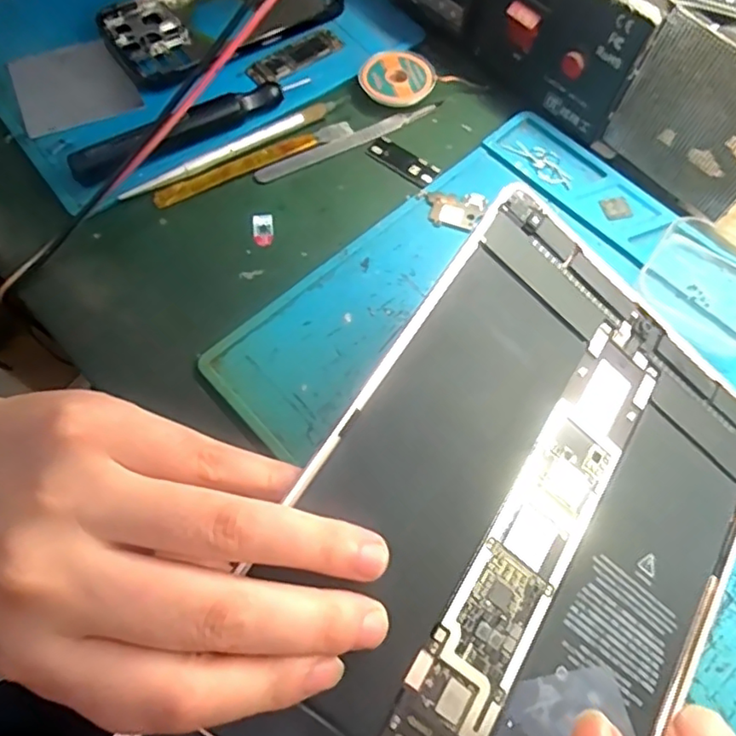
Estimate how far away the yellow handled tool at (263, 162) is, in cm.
33.4
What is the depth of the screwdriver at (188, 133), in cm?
32.9
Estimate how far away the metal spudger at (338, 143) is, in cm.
34.5
